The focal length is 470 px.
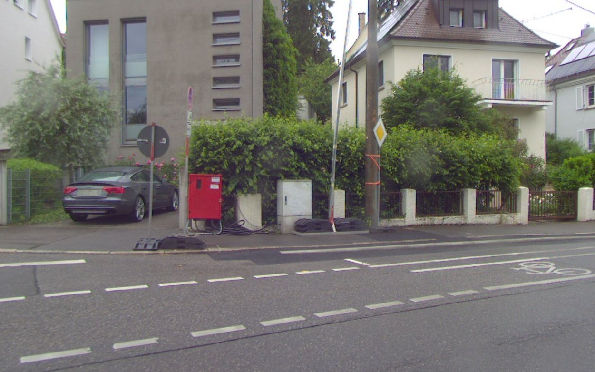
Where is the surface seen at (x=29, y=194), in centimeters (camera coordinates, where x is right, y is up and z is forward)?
(-716, -23, 1218)

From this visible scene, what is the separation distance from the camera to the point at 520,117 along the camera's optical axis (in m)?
25.3

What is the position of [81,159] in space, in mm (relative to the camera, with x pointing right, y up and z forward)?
(-7196, 838, 15242)

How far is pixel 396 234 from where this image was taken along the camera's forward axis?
11.0 metres

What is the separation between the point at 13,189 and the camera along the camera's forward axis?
39.1 ft

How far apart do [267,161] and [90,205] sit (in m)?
4.42

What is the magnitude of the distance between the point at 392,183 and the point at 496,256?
17.6 feet

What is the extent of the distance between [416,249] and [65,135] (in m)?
11.1

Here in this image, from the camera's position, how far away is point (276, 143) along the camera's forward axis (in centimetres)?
1104

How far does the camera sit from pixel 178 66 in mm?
18211

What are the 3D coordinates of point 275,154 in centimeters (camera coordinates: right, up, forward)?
(-54, 73, 1131)

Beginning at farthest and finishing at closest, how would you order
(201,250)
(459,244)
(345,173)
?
(345,173) > (459,244) > (201,250)

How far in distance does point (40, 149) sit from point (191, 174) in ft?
23.0

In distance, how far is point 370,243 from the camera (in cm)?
968

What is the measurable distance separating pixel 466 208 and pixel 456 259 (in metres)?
6.75

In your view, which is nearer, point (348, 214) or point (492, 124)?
point (348, 214)

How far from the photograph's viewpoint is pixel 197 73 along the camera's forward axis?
18064 millimetres

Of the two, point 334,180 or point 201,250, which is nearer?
point 201,250

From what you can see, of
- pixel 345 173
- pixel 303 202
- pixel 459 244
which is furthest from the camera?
pixel 345 173

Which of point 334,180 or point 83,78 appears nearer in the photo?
point 334,180

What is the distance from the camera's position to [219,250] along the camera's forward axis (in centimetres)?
847

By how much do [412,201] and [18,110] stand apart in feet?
40.5

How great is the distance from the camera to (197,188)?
1032 centimetres
